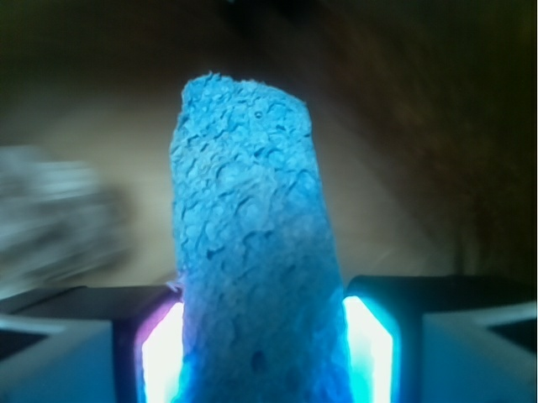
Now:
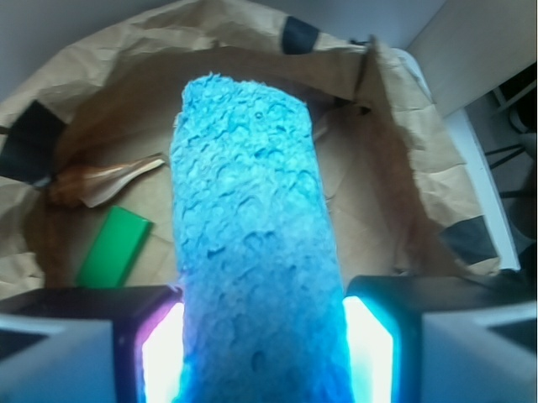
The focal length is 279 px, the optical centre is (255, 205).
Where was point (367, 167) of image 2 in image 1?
[358, 132]
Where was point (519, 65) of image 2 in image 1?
out of view
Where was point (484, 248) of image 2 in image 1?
out of view
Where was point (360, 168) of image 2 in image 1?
[344, 139]
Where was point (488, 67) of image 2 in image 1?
out of view
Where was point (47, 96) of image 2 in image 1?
out of view
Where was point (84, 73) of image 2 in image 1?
out of view
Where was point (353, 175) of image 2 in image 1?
[336, 159]
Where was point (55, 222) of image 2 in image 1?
out of view
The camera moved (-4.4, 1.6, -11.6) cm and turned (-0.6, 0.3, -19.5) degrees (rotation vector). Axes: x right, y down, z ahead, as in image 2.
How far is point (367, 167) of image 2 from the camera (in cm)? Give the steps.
Same point in image 1: (358, 132)
Lens distortion: small
With the camera's turn undone = (358, 132) rotated by (0.6, -0.3, 19.5) degrees = (376, 167)
Shift in x = 376 - 367 = 9 px, too small to triangulate
Estimated depth ≈ 22.5 cm
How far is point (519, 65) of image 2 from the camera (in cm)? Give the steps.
Same point in image 1: out of view, so can't triangulate
Estimated depth ≈ 15.3 cm
